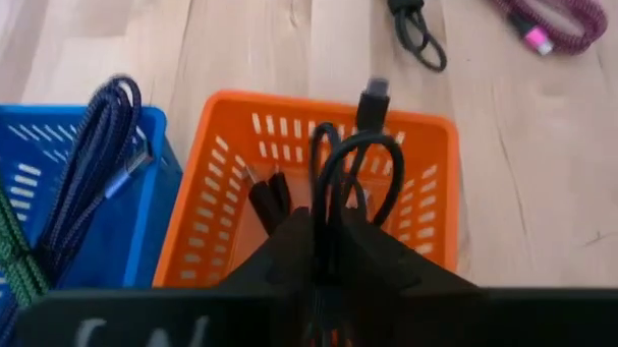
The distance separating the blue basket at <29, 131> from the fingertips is 167 millimeters.
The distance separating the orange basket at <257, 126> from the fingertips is 76 millimeters.
